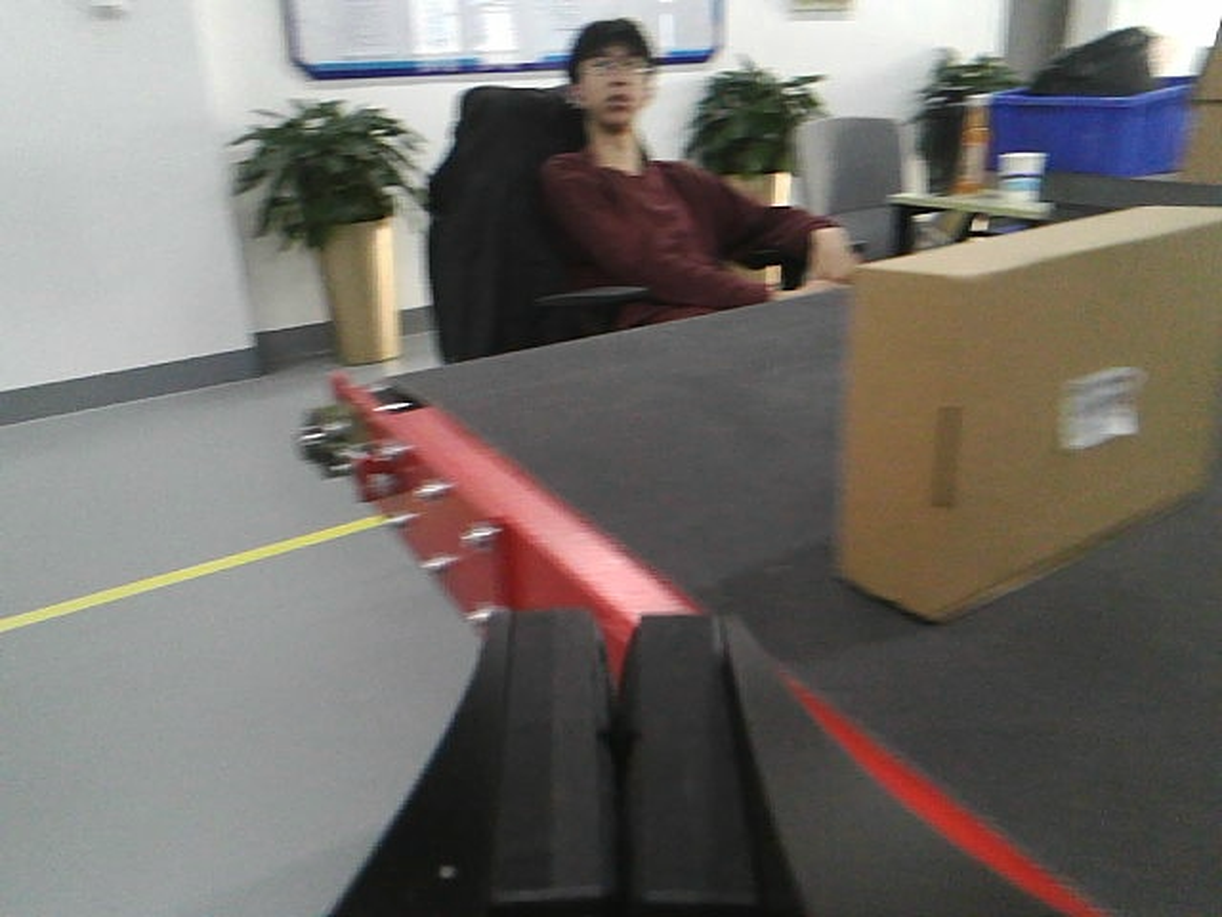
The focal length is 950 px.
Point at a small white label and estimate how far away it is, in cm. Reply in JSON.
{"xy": [1104, 405], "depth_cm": 50.6}
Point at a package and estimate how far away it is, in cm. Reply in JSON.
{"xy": [1032, 402], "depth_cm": 45.9}
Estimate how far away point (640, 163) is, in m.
2.06
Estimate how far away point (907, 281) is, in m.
0.43
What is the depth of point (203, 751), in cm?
158.5
